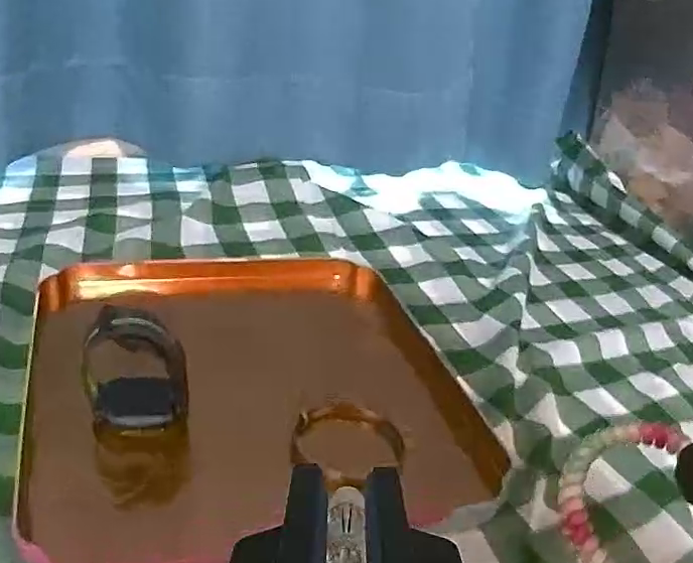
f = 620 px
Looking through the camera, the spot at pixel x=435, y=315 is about 18 in away.
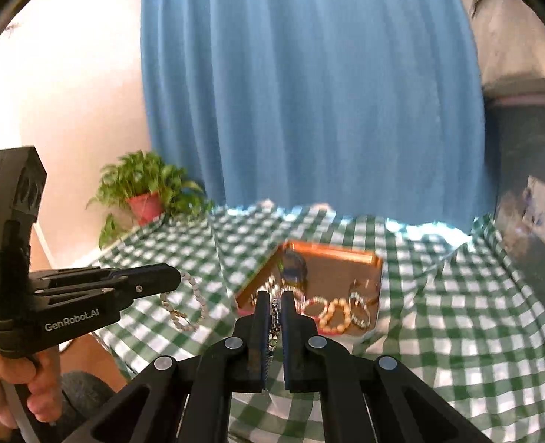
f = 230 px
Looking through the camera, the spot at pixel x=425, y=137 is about 18 in away.
